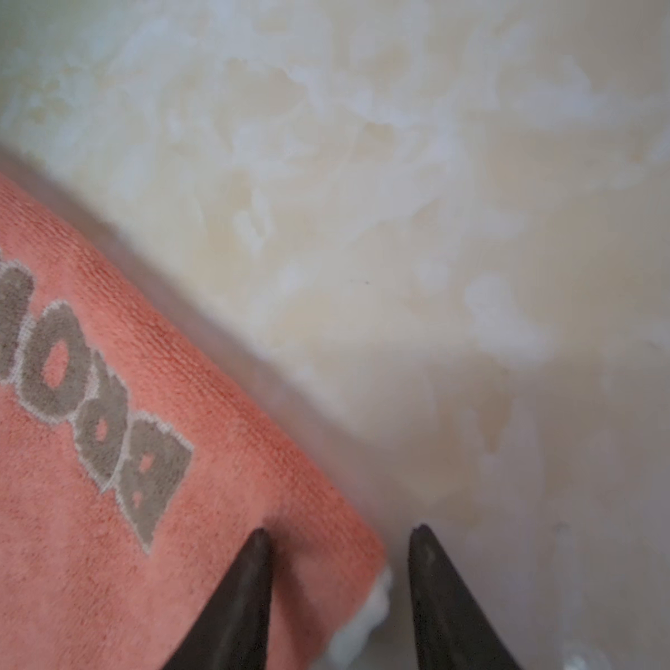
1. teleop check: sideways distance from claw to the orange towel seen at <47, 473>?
0.095 m to the left
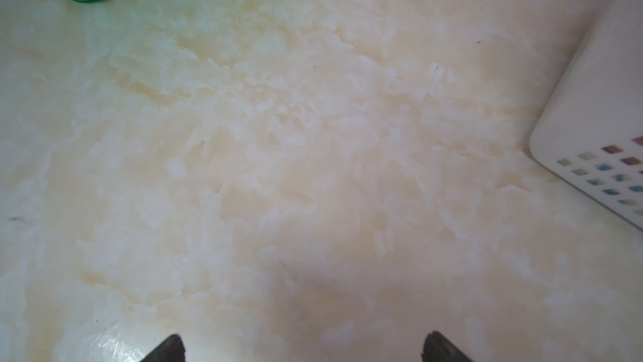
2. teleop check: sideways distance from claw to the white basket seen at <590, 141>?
0.163 m to the right
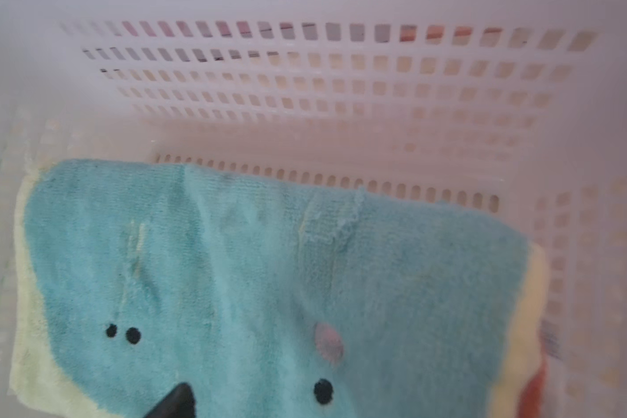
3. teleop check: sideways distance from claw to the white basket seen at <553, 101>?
0.106 m to the right
